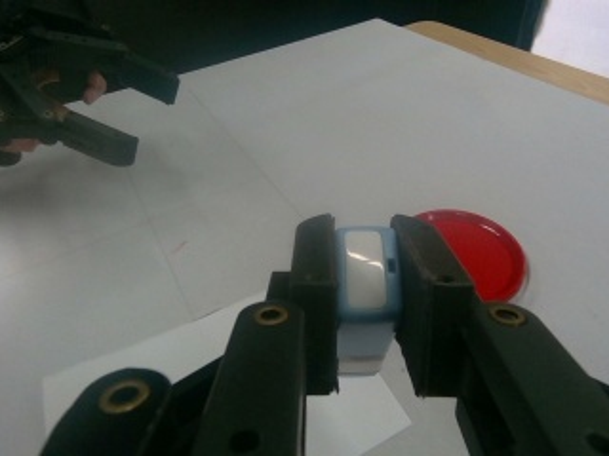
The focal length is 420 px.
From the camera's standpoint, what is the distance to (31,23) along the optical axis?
266 millimetres

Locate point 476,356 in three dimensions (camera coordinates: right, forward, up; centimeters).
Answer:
(2.8, 6.6, -2.1)

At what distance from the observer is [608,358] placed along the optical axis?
190 mm

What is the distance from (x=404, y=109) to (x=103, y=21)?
98.6cm

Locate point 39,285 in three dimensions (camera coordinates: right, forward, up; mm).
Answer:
(-167, 269, -37)

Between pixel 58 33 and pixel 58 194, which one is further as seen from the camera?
pixel 58 194

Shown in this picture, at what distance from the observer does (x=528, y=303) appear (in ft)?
0.712

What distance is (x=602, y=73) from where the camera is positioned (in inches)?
54.07

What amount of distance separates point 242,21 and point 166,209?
1.038m

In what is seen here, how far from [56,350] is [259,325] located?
0.213 m

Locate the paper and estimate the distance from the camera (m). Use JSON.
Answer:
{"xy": [375, 420], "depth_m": 0.183}

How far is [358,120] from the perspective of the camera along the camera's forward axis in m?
0.377

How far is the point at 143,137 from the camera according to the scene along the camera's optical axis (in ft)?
1.297

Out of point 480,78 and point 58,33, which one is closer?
point 58,33

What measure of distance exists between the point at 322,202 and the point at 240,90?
0.214 m

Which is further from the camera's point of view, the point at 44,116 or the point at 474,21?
the point at 474,21

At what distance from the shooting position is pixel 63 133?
9.45 inches

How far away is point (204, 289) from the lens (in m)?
0.251

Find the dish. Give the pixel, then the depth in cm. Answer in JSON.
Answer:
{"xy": [480, 253], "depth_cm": 23.0}
